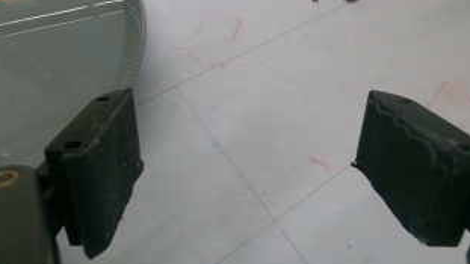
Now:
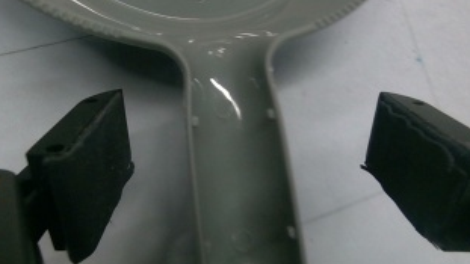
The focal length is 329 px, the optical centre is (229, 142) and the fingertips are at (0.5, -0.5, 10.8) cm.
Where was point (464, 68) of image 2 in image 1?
[259, 138]
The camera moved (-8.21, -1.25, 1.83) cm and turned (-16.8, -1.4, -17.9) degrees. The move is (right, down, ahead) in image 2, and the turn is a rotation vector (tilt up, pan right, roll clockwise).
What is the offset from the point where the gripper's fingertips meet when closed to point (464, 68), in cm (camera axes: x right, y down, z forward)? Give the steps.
In image 1: (259, 138)
Lens distortion: small
Corrected for the turn = (259, 138) rotated by (16.8, 1.4, 17.9) degrees = (284, 51)
Parallax in x = 284 - 464 = -180 px
Pixels from centre = 284 - 229 = 55 px
Depth = (focal length × move right - pixels from centre × move ahead) / parallax = (329 × (-8.21) - 55 × 1.83) / (-180) = (-2701.09 - 100.65) / (-180) = -2801.74 / (-180) = 15.6 cm
Right of the camera ≈ 11.3 cm
Down from the camera ≈ -3.5 cm
From the fingertips = (right, down, depth) - fingertips = (11.3, -3.5, 15.6) - (0.5, -0.5, 10.8) = (10.8, -3.0, 4.8) cm
Is that point where the fingertips would close? no
